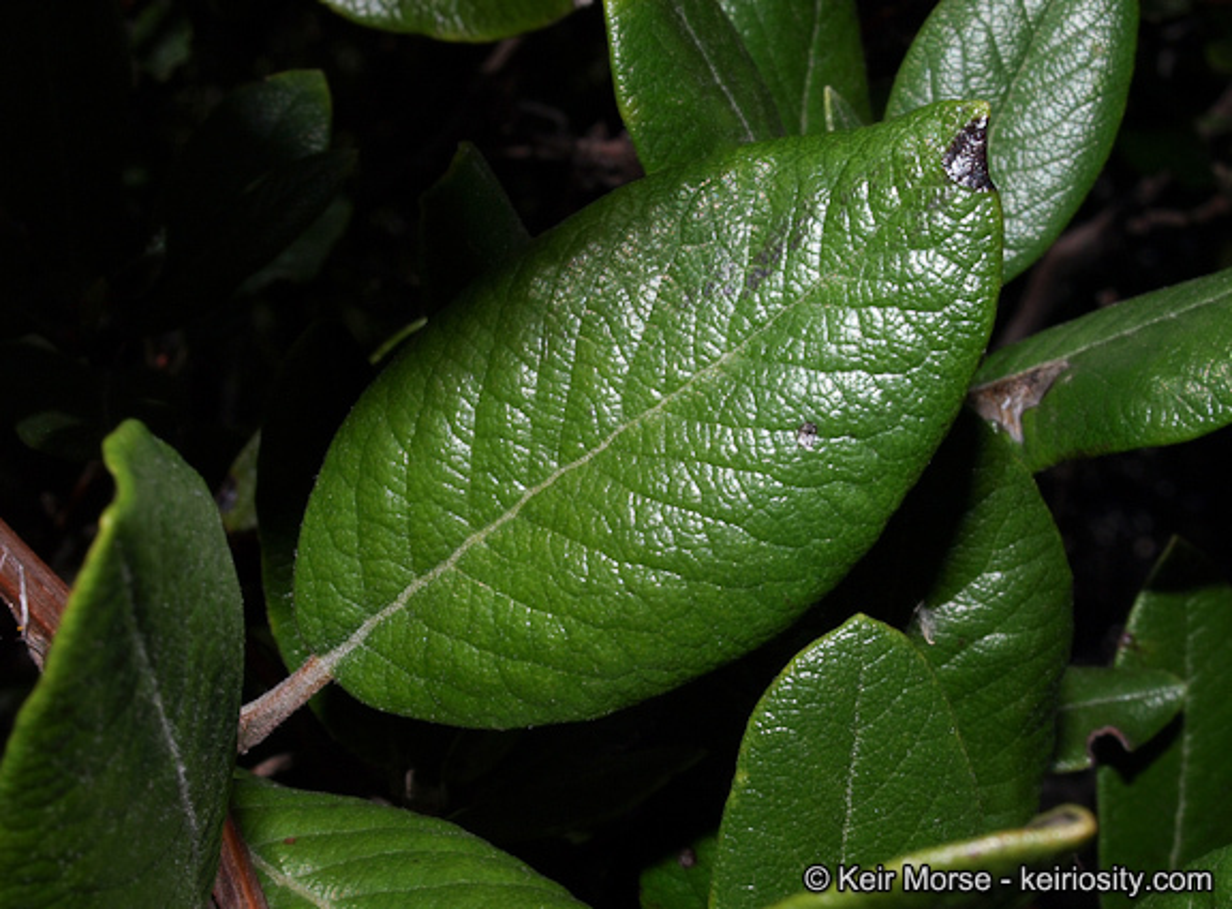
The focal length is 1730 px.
Query: camera to the large green leaf seen at column 655, row 430 distance pls
Measure in mm.
Result: 118 mm
Query: Depth to the leaf midrib seen at column 552, row 480, please. Measure in mm.
Result: 120 mm
Query: what is distance between the large green leaf seen at column 655, row 430 and the leaf midrib seen at column 552, row 480
Measure in mm.
Result: 8 mm
Query: Less than 70 mm between the lens and point column 1076, row 150?
Result: nope
